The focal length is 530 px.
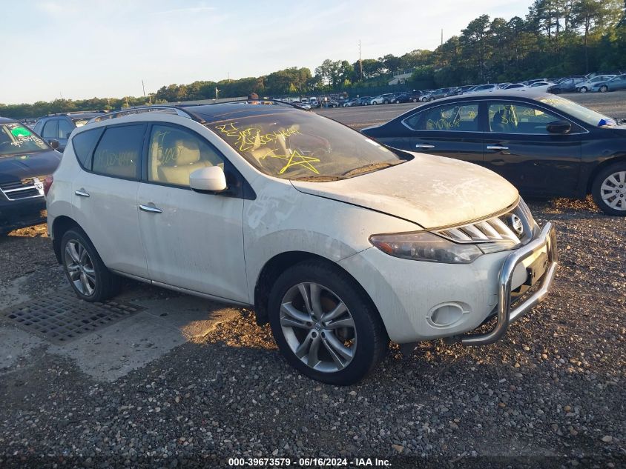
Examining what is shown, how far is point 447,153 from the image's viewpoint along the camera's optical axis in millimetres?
7612

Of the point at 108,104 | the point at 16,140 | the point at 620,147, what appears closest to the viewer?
the point at 620,147

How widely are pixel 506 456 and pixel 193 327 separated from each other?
103 inches

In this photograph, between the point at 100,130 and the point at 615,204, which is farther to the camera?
the point at 615,204

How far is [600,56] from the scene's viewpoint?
2585 inches

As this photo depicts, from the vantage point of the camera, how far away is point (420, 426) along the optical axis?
2880mm

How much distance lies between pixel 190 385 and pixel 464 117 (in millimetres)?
5703

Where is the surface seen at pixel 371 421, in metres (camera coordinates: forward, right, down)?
(2.96, 0.33, 1.04)

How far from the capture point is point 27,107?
7722 cm

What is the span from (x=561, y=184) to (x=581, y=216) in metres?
0.47

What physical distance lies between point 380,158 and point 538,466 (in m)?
2.51

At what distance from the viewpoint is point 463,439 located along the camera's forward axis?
2748 mm

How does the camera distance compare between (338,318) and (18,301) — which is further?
(18,301)

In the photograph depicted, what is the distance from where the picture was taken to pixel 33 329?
462 centimetres

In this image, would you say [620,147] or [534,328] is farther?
[620,147]

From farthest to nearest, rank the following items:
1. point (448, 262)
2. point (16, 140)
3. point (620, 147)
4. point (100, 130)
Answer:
point (16, 140)
point (620, 147)
point (100, 130)
point (448, 262)

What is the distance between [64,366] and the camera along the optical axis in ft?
12.8

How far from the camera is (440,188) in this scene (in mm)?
3357

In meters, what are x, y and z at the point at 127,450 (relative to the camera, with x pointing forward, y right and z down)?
(2.87, -1.00, 1.17)

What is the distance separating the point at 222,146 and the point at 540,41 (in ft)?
281

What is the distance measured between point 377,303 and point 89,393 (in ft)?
6.64

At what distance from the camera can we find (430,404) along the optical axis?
10.1 feet

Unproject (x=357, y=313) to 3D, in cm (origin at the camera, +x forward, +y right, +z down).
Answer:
(300, 25, 45)
